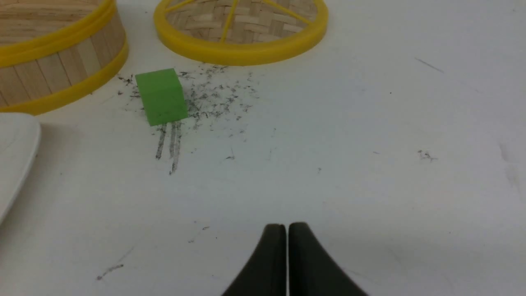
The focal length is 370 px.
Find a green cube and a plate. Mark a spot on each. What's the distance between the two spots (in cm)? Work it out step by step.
Green cube: pixel (159, 86), depth ≈ 32.1 cm
Plate: pixel (19, 123), depth ≈ 30.6 cm
Gap across the image ≈ 11.6 cm
Depth gap = 32.1 - 30.6 = 1.5 cm
Distance = sqrt(gap across the image^2 + depth gap^2) = sqrt(11.6^2 + 1.5^2) = 11.7 cm
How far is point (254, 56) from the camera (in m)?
0.405
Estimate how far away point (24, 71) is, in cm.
32.3
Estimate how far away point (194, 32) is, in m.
0.439
